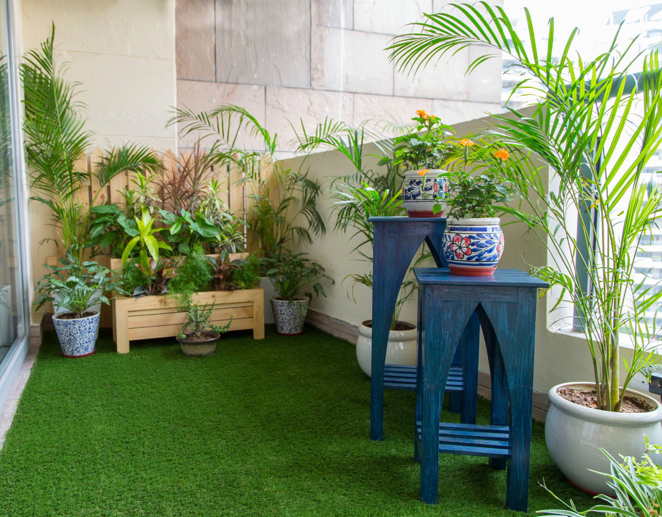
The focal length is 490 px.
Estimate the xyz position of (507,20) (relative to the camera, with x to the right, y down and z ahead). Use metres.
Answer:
(0.57, -0.77, 1.59)

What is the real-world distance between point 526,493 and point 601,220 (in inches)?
41.1

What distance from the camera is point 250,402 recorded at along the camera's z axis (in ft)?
8.34

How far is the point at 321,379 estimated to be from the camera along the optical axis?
2869 mm

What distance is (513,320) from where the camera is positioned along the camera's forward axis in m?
1.67

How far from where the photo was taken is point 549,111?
170cm

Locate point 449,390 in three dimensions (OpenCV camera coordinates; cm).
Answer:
(53, 59, 221)

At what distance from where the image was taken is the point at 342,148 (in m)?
2.76

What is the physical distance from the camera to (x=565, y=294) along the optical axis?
234 centimetres

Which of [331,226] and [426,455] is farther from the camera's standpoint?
[331,226]

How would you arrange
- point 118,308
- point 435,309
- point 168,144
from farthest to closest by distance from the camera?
point 168,144 > point 118,308 > point 435,309

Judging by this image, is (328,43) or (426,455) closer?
(426,455)

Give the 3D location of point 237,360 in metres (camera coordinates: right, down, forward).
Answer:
(-0.62, 0.67, 3.24)

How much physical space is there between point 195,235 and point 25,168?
1312mm

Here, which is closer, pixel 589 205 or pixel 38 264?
pixel 589 205

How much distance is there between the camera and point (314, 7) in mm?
4785

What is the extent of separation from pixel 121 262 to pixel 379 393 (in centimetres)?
232

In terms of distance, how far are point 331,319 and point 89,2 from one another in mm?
3126

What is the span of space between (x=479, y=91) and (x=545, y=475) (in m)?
4.61

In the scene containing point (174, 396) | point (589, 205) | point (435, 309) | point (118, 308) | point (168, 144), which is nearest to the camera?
point (435, 309)

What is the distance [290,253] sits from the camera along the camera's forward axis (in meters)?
4.08

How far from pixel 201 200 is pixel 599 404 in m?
3.13

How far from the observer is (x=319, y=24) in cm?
482
